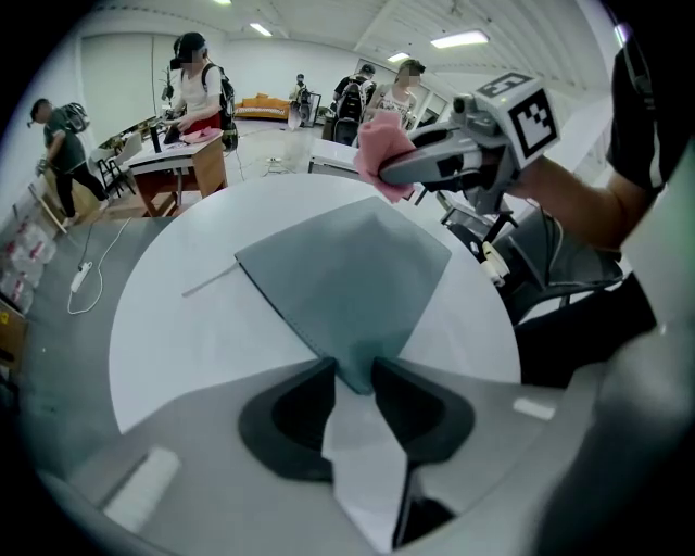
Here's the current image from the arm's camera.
- Compared with the spot at (251,366), is the spot at (413,298) closer to the camera?
- No.
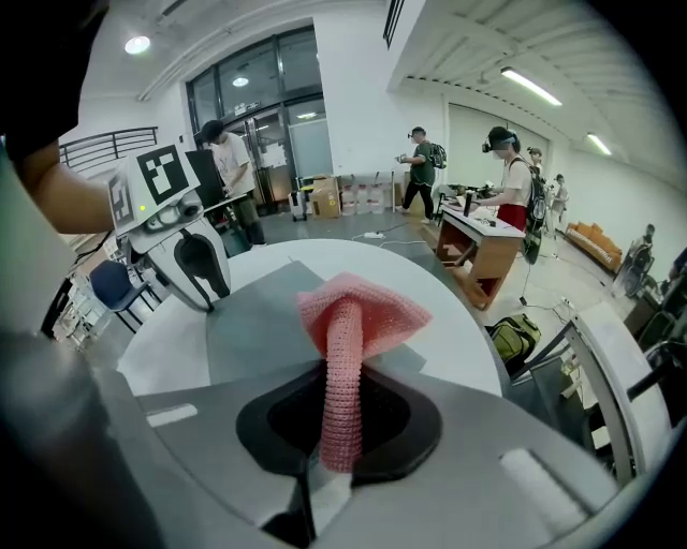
- Compared with the spot at (264,252), is the spot at (347,178) closer to the camera?
- No.
